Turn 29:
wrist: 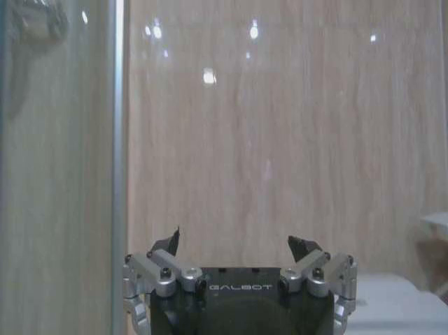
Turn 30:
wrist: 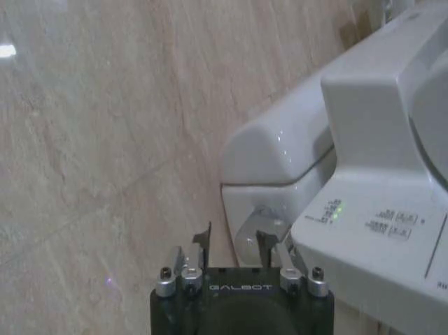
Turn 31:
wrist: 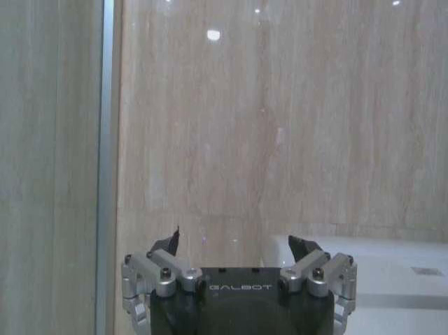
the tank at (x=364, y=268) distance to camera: 32.8 cm
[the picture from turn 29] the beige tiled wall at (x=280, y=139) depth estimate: 74.1 cm
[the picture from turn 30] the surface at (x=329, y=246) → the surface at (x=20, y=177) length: 31.5 cm
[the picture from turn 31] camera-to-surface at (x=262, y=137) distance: 57.8 cm
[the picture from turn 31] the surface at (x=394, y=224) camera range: 58.7 cm
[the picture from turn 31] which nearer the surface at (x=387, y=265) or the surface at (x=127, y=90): the surface at (x=387, y=265)
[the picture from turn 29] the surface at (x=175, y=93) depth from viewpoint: 74.8 cm
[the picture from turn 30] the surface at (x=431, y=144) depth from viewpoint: 18.6 cm
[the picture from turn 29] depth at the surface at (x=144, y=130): 73.1 cm
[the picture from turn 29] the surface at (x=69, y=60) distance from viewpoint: 71.6 cm
